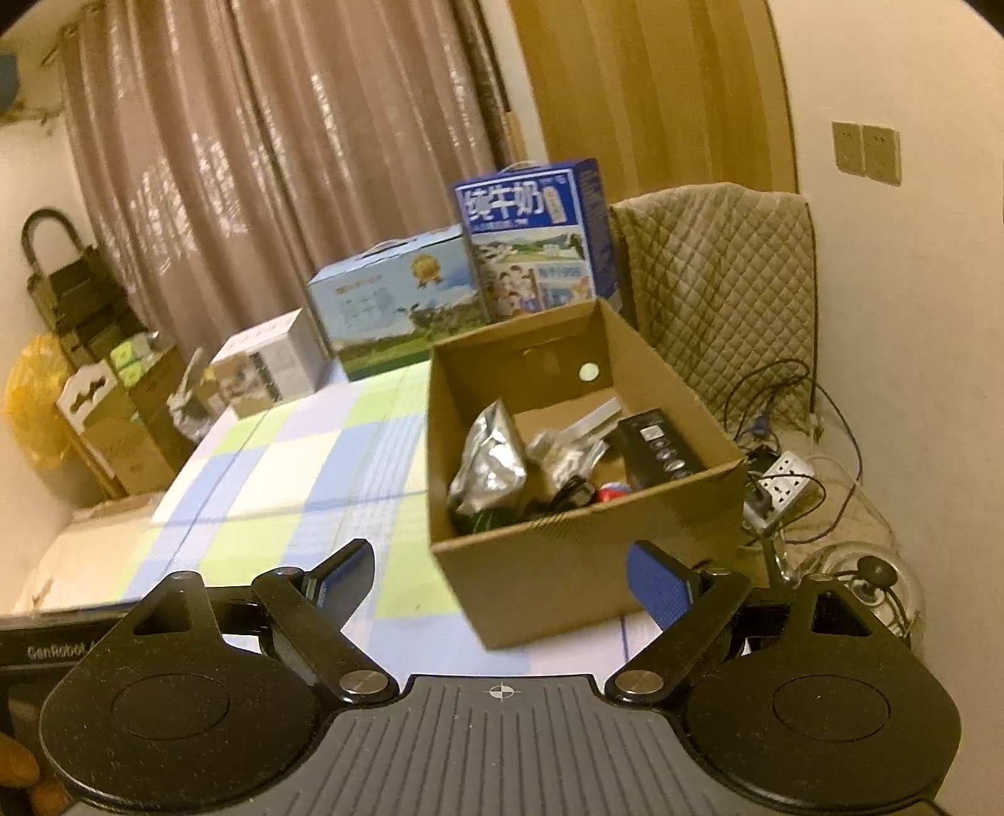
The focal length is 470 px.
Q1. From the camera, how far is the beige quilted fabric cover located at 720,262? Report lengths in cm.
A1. 75cm

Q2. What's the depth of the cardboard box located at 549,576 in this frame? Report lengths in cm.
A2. 30cm

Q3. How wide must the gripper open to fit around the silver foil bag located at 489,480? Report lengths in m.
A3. 0.07m

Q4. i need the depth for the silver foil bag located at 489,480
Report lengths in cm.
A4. 44cm

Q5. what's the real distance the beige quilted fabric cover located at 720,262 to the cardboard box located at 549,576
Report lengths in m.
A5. 0.70m

